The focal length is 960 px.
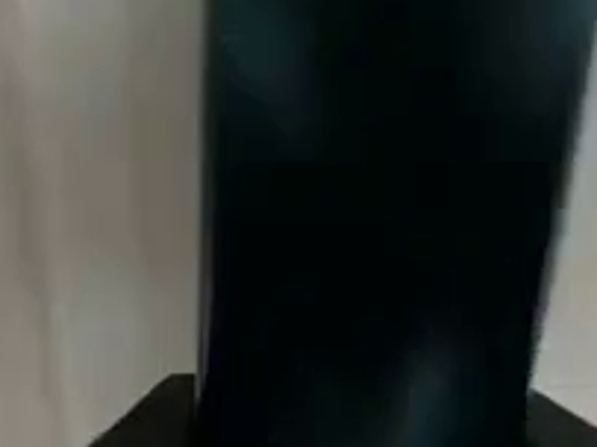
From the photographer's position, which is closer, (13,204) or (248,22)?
(248,22)

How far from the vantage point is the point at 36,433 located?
0.133 meters

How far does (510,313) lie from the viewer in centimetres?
8.1

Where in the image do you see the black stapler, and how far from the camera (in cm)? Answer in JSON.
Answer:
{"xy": [401, 122], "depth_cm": 7.4}

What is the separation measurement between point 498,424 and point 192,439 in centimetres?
2.8

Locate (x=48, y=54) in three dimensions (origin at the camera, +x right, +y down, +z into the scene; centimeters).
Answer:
(-3.1, -2.1, 11.8)

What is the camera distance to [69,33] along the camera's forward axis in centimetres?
11.7

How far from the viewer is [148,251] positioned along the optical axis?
0.124 metres

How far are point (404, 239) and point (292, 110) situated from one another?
1.4 cm

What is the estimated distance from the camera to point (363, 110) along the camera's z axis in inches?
2.89

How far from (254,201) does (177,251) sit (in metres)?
0.050

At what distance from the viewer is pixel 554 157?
0.078 m

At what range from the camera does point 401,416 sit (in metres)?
0.083

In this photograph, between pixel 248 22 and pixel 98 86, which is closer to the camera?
pixel 248 22

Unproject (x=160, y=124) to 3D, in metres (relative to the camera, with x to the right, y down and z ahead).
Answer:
(-0.017, -0.012, 0.120)

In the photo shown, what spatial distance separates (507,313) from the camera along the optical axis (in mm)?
81

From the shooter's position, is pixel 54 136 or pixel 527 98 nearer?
pixel 527 98
